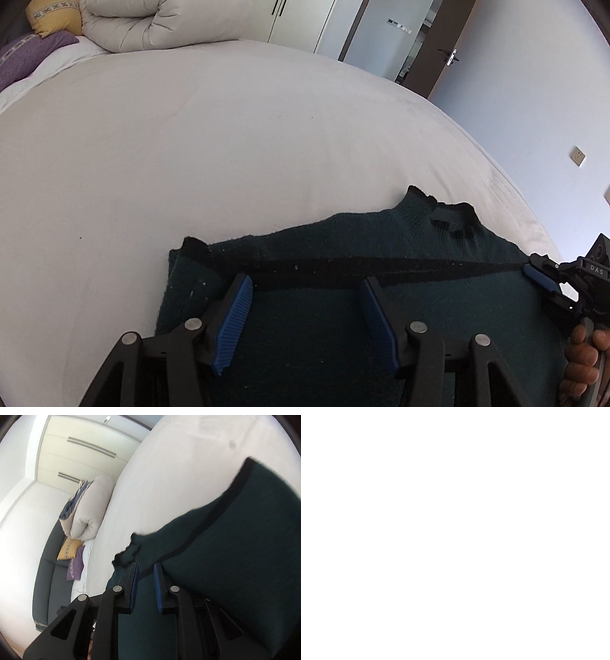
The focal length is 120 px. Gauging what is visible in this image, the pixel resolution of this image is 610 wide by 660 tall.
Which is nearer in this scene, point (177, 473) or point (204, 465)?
point (204, 465)

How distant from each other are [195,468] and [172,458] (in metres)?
0.120

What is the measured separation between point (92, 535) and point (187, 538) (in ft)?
4.278

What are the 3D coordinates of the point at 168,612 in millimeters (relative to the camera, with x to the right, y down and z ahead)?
(15, 50, 67)

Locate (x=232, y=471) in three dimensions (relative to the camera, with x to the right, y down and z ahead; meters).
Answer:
(0.115, -0.090, 0.105)

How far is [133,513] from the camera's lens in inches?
14.55

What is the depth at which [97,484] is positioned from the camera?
125.0 cm

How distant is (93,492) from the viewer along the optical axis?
116.5cm

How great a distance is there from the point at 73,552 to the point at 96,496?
2.641ft

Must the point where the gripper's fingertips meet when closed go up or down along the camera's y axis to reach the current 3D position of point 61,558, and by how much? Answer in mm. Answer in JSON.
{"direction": "down", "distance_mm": 255}

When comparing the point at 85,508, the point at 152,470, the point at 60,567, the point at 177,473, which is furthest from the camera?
the point at 60,567

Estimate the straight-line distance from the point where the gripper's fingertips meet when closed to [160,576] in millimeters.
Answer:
29

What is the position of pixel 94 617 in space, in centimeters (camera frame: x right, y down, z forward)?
(-3.6, 5.4, 6.2)

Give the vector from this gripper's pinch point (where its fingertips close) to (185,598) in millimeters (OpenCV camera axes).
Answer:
(25, 4, -60)

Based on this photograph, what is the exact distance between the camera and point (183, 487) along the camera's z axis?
0.627ft

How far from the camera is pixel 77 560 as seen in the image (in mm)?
1245

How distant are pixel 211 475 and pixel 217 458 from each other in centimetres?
3.6

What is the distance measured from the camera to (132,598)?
0.076m

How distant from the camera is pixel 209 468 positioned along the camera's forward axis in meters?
0.143

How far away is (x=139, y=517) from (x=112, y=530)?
0.275m

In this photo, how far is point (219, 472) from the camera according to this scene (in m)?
0.126

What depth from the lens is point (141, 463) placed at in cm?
51.6

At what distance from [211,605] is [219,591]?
0.058 ft

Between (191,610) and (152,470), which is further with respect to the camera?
(152,470)

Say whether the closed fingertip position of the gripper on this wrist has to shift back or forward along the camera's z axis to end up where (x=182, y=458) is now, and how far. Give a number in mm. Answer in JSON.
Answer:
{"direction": "forward", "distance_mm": 89}

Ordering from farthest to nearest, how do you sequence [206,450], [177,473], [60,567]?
[60,567] → [177,473] → [206,450]

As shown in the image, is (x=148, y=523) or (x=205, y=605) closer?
(x=205, y=605)
